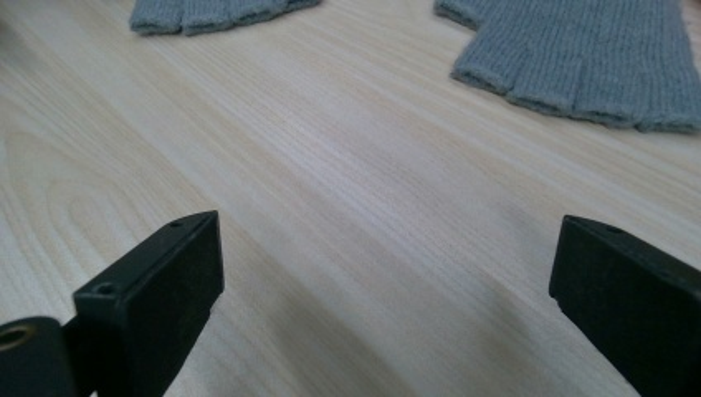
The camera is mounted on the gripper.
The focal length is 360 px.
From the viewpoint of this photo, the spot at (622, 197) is one hundred twenty-seven millimetres away.
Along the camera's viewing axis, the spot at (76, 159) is one hundred forty-seven millimetres out.
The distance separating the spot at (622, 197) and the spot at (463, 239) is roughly sixty millimetres.
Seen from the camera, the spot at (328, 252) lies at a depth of one hundred twenty-four millimetres.
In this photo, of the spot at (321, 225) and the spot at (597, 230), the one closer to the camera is the spot at (597, 230).
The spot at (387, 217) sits one hundred twenty-eight millimetres from the camera.
